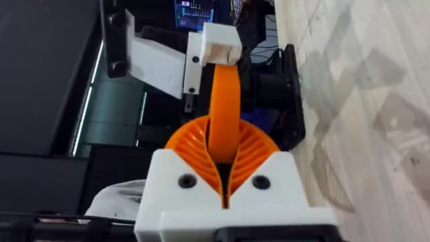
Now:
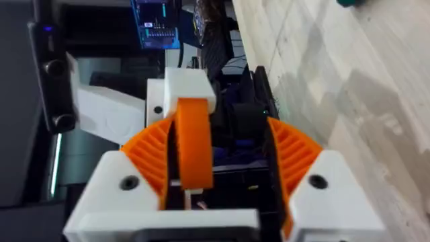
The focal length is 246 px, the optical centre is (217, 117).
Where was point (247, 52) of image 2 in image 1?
[280, 31]
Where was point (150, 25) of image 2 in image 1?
[187, 4]
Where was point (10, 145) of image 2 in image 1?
[46, 101]
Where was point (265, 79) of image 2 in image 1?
[292, 56]
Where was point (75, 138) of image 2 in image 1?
[101, 103]
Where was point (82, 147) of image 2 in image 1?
[106, 116]
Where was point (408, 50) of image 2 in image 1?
[421, 22]
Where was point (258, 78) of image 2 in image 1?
[286, 56]
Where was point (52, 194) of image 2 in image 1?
[74, 155]
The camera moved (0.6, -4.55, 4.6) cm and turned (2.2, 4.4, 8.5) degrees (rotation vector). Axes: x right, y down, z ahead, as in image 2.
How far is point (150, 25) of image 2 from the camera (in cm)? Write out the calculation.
Same point in image 1: (187, 4)
Lens distortion: small
Corrected for the turn = (187, 4) rotated by (-2.2, -4.4, -8.5) degrees = (153, 21)
Parallax in y = 21 - 25 = -4 px, too small to triangulate
Depth by eye: about 148.4 cm
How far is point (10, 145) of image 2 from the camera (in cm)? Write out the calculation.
Same point in image 1: (46, 101)
Lens distortion: small
Corrected for the turn = (46, 101) rotated by (-2.2, -4.4, -8.5) degrees = (17, 138)
Parallax in x = 17 - 10 = 7 px, too small to triangulate
Depth by eye: about 167.6 cm
